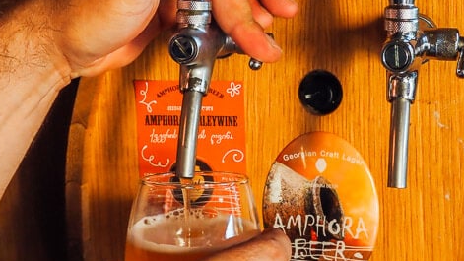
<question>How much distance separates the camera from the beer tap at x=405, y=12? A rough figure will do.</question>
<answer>106 cm</answer>
